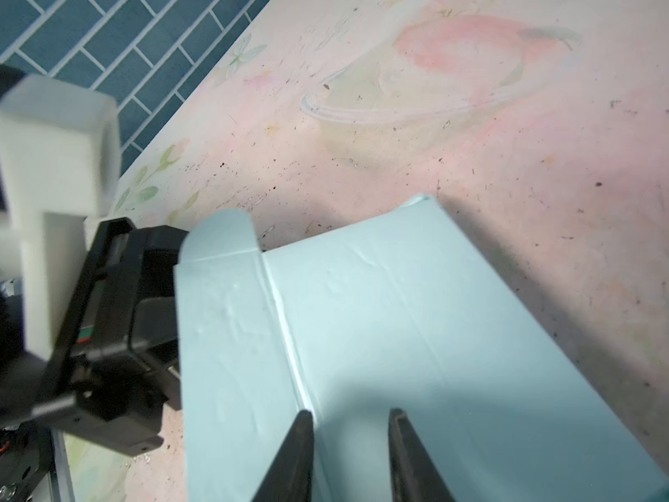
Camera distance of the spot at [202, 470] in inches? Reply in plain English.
I'd estimate 3.8 inches.
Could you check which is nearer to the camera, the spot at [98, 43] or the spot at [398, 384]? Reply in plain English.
The spot at [398, 384] is the nearer one.
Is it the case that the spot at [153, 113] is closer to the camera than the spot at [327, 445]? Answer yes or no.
no
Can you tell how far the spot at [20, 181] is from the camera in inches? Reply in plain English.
I'd say 3.6 inches.
